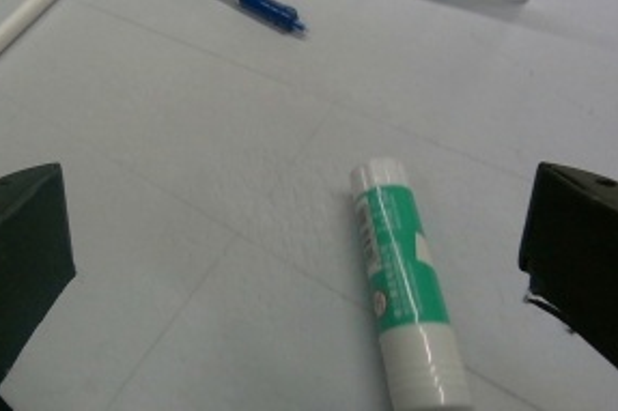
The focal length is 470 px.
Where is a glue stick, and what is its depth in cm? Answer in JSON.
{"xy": [405, 291], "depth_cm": 16.7}
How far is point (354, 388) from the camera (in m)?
0.18
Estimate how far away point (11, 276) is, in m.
0.07
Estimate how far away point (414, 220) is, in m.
0.18
